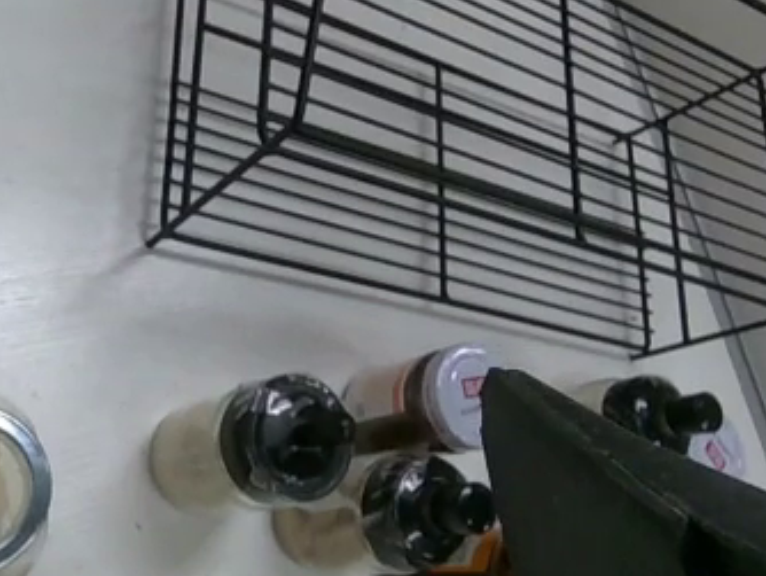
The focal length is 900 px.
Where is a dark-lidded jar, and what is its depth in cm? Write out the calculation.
Location: (418, 517)
Opposite edges: (384, 460), (384, 572)
Apparent size = 572 - 460 = 112 px
True size ≈ 5.8 cm
Distance from the camera = focal length * true size / apparent size = 900 * 5.8 / 112 = 46.6 cm
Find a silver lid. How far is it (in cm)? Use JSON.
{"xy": [14, 434], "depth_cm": 36.7}
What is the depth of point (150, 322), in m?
0.522
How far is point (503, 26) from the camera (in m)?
0.751
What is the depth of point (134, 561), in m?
0.482
